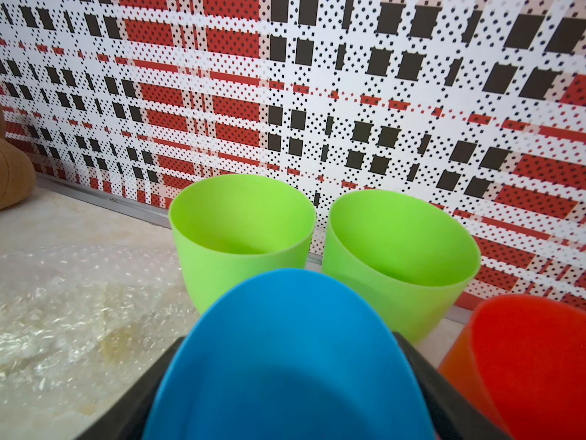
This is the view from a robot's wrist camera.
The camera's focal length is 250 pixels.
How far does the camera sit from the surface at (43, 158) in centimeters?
The surface at (43, 158) appears at a camera distance of 47.8 centimeters.
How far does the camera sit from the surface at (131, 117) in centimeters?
The surface at (131, 117) appears at a camera distance of 37.7 centimeters.
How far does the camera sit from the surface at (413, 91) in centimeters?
The surface at (413, 91) appears at a camera distance of 26.2 centimeters.
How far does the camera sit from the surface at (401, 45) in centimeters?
The surface at (401, 45) appears at a camera distance of 24.3 centimeters.
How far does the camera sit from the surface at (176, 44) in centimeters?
The surface at (176, 44) appears at a camera distance of 30.0 centimeters.
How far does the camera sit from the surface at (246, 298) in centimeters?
The surface at (246, 298) appears at a camera distance of 10.0 centimeters.
